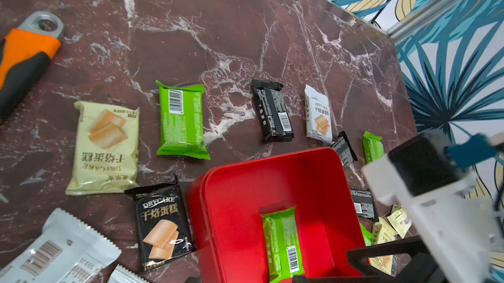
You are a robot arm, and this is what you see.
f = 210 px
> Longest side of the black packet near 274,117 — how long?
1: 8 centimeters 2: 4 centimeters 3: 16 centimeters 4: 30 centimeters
1
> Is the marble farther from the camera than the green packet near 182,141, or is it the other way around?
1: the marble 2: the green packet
1
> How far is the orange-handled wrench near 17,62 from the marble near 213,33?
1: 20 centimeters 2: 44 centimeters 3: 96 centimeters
1
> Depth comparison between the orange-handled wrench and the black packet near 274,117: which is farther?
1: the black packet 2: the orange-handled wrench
1
